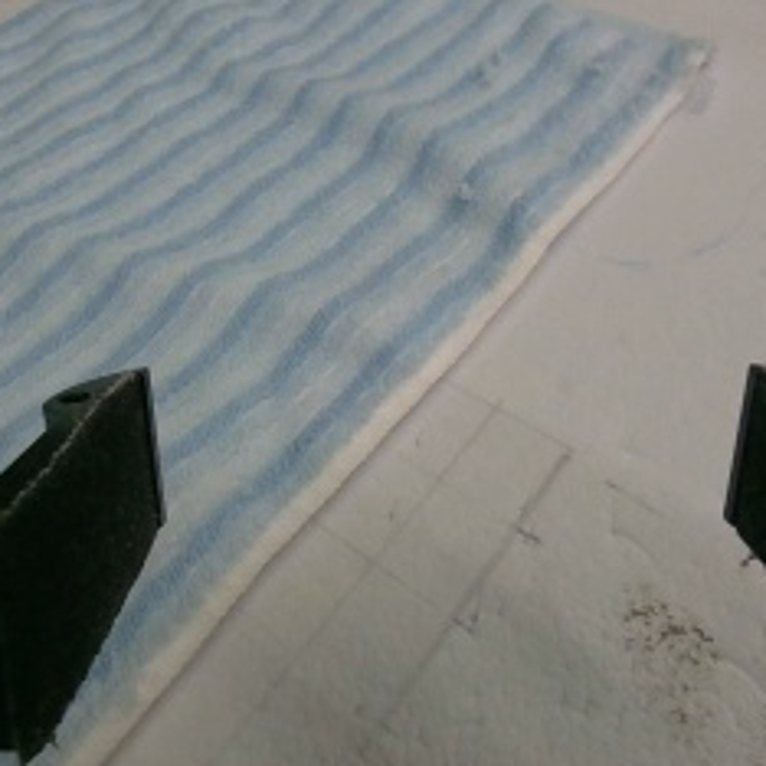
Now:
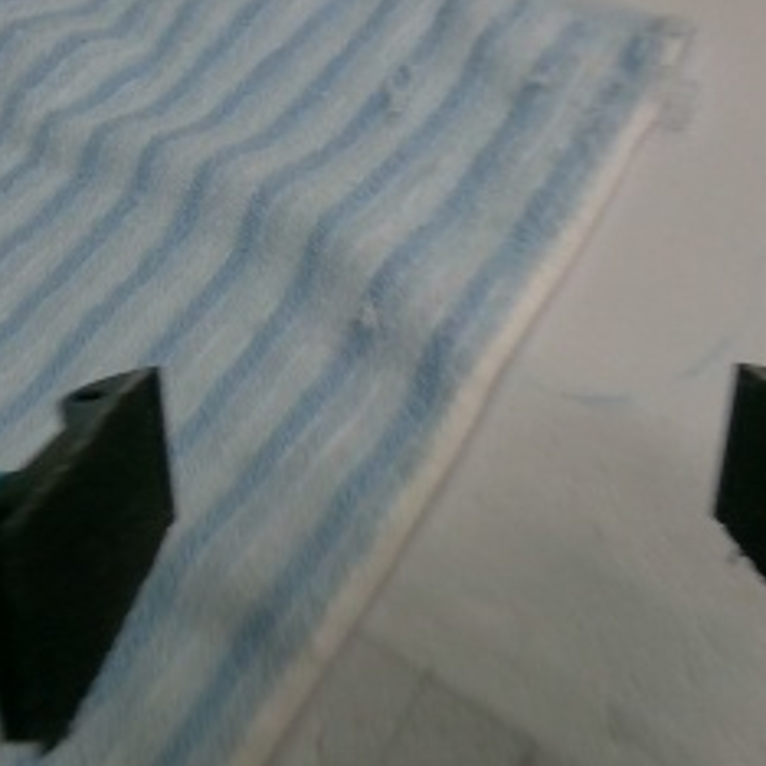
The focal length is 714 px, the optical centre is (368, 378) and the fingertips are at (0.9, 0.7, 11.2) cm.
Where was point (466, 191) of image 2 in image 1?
[537, 132]
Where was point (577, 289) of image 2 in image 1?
[617, 193]
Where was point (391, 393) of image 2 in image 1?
[477, 245]
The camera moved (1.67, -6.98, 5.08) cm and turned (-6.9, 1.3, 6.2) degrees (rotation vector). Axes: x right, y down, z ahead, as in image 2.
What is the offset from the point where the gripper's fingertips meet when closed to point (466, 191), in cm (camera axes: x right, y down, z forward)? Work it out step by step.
Match in image 1: (537, 132)
Lens distortion: small
With the camera's turn undone = (537, 132) rotated by (6.9, -1.3, -6.2) degrees = (495, 16)
Shift in y = 16 − 191 = -175 px
Pixels from centre = 16 − 378 = -362 px
Depth = (focal length × move down − pixels from centre × move ahead) ÷ shift = (714 × (-6.98) − (-362) × 5.08) ÷ (-175) = (-4983.72 − (-1838.96)) ÷ (-175) = -3144.76 ÷ (-175) = 18.0 cm
Right of the camera = (x − centre x) × depth ÷ focal length = (466 − 368) × 18.0 ÷ 714 = 2.5 cm
Down from the camera = (y − centre y) × depth ÷ focal length = (191 − 378) × 18.0 ÷ 714 = -4.7 cm
Offset = (right, down, depth) − fingertips = (2.5, -4.7, 18.0) − (0.9, 0.7, 11.2) = (1.6, -5.4, 6.8) cm
Between the fingers? no
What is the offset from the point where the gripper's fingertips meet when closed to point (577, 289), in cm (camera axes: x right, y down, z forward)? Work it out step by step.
Match in image 1: (617, 193)
Lens distortion: small
With the camera's turn undone = (617, 193) rotated by (6.9, -1.3, -6.2) degrees = (582, 73)
Shift in y = 73 − 289 = -216 px
Pixels from centre = 73 − 378 = -305 px
Depth = (focal length × move down − pixels from centre × move ahead) ÷ shift = (714 × (-6.98) − (-305) × 5.08) ÷ (-216) = (-4983.72 − (-1549.4)) ÷ (-216) = -3434.32 ÷ (-216) = 15.9 cm
Right of the camera = (x − centre x) × depth ÷ focal length = (577 − 368) × 15.9 ÷ 714 = 4.7 cm
Down from the camera = (y − centre y) × depth ÷ focal length = (289 − 378) × 15.9 ÷ 714 = -2.0 cm
Offset = (right, down, depth) − fingertips = (4.7, -2.0, 15.9) − (0.9, 0.7, 11.2) = (3.8, -2.7, 4.7) cm
Between the fingers? no
